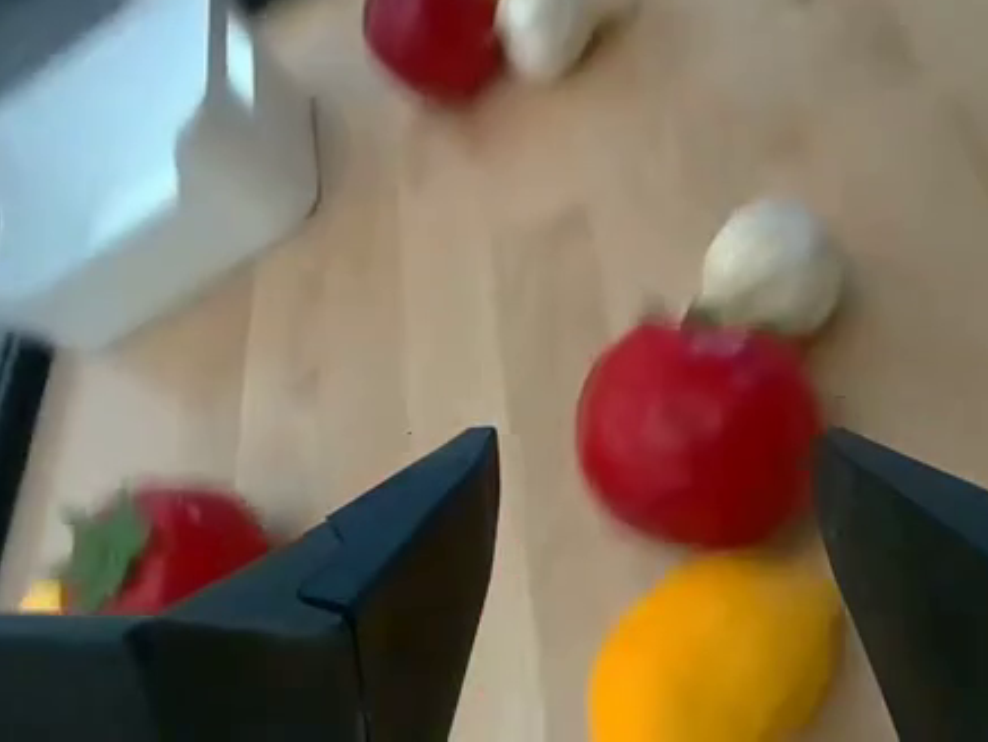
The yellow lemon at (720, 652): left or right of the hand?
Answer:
right
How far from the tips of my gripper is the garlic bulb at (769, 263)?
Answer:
12cm
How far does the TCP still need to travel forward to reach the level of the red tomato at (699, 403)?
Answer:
7cm
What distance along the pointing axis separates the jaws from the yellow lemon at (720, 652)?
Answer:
4cm
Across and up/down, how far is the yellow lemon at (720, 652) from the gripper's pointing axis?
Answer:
right 2cm, down 7cm
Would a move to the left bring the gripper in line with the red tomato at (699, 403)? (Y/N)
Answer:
N
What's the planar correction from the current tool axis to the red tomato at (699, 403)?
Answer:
right 2cm, down 2cm
